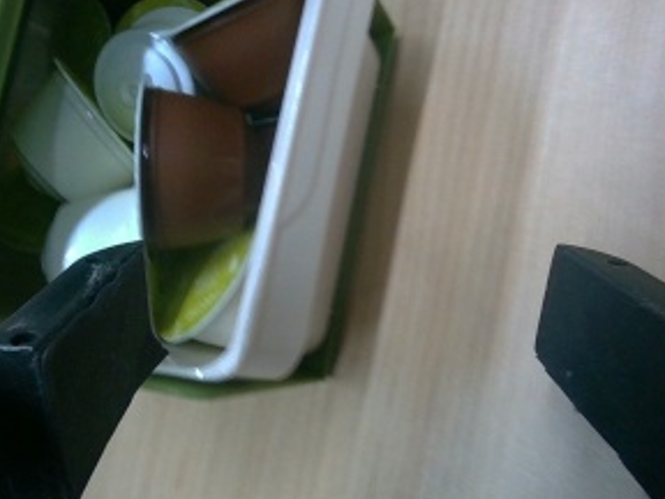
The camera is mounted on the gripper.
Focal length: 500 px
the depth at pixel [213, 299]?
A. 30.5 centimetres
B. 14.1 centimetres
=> B
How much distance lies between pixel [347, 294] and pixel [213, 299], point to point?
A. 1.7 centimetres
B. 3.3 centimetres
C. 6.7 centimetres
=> C
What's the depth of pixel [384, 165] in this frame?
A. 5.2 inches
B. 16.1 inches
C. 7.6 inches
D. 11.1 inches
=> C
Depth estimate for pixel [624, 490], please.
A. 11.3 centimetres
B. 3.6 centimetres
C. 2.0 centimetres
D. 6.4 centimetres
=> A
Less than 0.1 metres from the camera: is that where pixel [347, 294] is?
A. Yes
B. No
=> B
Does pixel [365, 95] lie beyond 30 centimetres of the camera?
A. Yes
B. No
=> B
